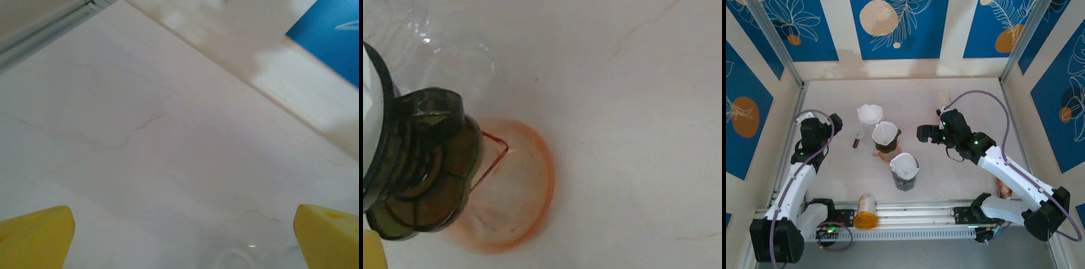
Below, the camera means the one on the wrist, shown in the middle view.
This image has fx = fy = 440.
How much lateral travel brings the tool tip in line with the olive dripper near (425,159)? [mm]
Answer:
left 102 millimeters
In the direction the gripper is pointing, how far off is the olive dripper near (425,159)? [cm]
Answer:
14.2 centimeters
